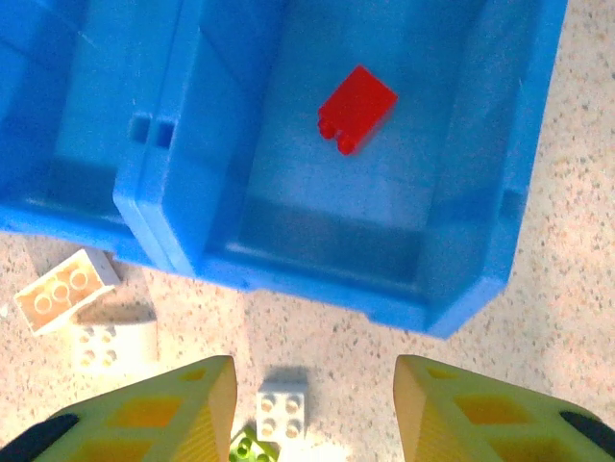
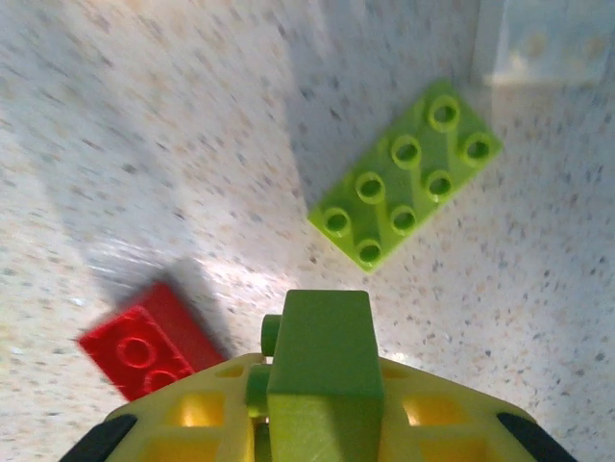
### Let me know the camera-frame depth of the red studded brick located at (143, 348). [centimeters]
13.8 centimeters

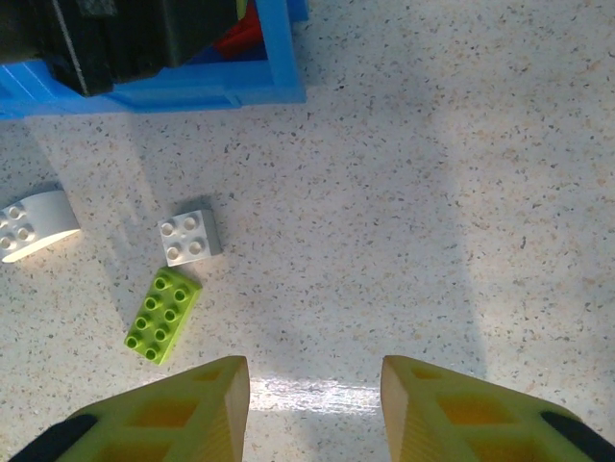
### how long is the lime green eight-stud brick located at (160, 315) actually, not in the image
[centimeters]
6.4 centimeters

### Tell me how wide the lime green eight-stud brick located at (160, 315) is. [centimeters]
3.2 centimeters

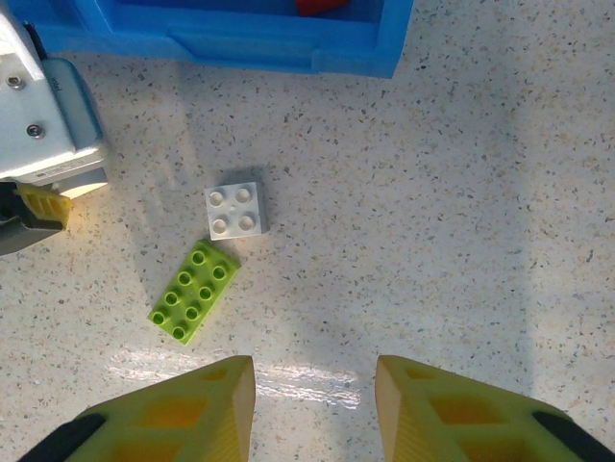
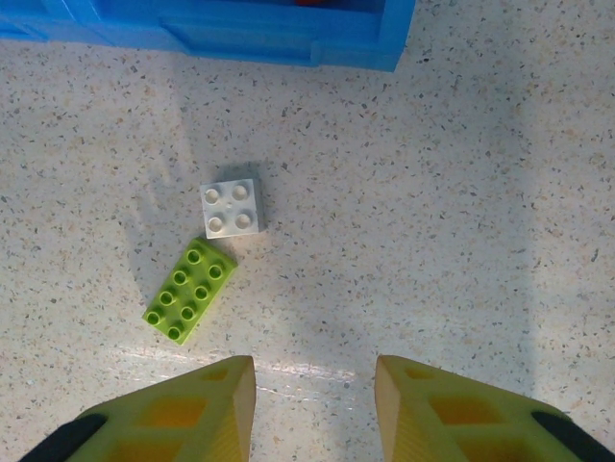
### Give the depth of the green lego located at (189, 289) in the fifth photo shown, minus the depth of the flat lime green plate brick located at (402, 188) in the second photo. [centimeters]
10.5 centimeters

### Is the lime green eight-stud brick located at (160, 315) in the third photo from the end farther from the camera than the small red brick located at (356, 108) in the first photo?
yes

